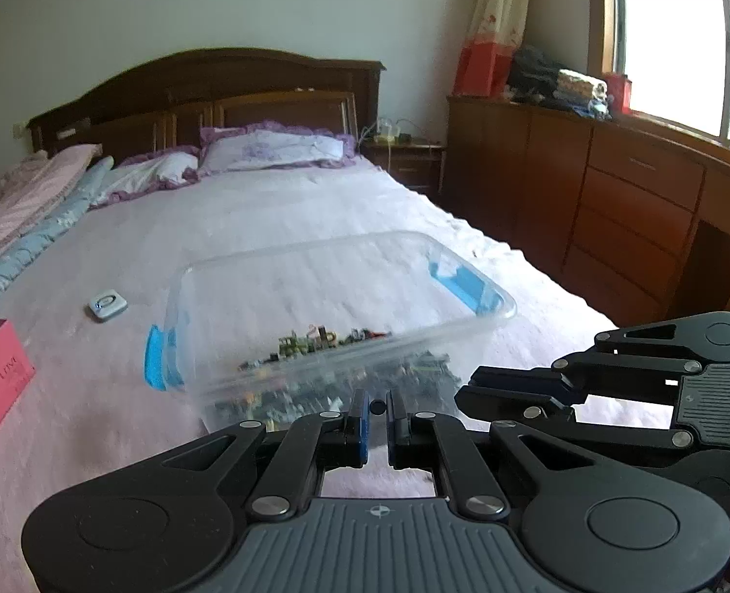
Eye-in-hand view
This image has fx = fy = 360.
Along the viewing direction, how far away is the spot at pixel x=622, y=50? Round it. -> Looks like 48 in.
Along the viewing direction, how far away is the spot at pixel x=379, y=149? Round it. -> Looks like 70 in.
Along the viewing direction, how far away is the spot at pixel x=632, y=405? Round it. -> Looks like 13 in.
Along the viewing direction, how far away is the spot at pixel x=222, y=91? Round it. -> Looks like 64 in.
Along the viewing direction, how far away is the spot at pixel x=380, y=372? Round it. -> Looks like 10 in.
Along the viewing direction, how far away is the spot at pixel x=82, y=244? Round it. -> Looks like 33 in.
